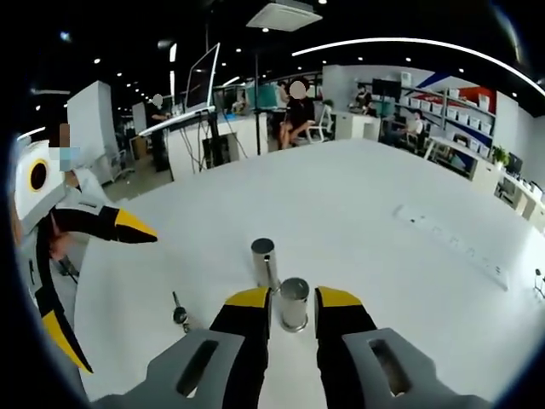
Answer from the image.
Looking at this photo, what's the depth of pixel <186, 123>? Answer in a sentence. That's 0.512 m.
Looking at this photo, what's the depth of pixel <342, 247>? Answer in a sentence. That's 0.228 m.
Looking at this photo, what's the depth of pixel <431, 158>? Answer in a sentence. That's 2.450 m.
